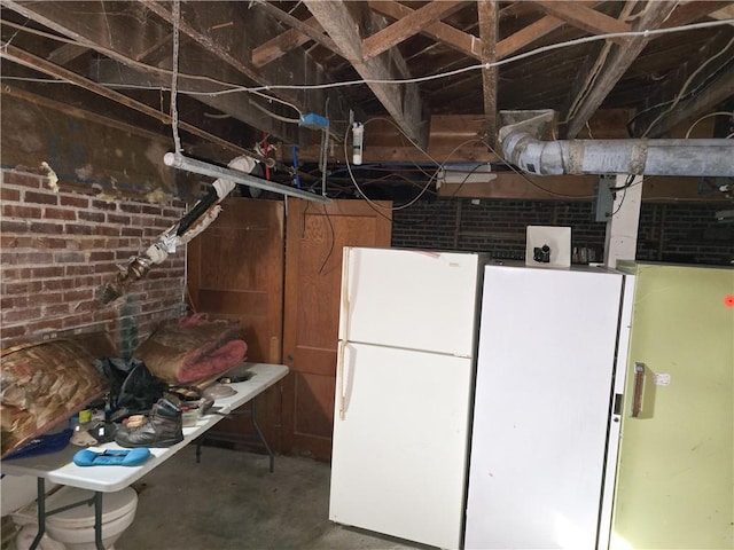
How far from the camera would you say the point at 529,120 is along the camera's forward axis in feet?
7.70

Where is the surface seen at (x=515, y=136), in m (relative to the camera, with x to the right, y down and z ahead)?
(0.77, -0.72, 2.26)

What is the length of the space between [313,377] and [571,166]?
8.00 feet

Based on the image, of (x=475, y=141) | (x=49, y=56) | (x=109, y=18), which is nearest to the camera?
(x=109, y=18)

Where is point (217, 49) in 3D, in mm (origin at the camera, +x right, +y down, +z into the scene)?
(-543, -817, 1579)

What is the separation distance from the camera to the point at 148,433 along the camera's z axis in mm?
2082

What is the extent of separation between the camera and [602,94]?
1979 millimetres

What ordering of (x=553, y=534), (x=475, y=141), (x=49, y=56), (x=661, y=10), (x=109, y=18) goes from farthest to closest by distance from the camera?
(x=475, y=141), (x=553, y=534), (x=49, y=56), (x=109, y=18), (x=661, y=10)

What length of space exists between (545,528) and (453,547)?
530 millimetres

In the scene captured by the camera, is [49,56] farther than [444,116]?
No

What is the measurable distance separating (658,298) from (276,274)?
2576mm

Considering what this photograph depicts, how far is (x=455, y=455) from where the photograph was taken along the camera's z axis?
2.50 m

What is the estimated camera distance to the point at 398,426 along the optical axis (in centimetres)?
260

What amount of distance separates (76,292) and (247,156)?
1.29 m

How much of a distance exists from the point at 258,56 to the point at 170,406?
1.71 m

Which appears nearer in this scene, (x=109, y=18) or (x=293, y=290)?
(x=109, y=18)

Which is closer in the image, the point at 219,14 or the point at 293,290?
the point at 219,14

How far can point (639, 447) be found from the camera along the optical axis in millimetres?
2254

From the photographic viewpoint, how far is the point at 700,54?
213cm

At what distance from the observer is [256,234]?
354 cm

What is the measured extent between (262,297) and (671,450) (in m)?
2.85

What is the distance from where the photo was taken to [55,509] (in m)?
2.12

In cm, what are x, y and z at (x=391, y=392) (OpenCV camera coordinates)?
(15, 70, 260)
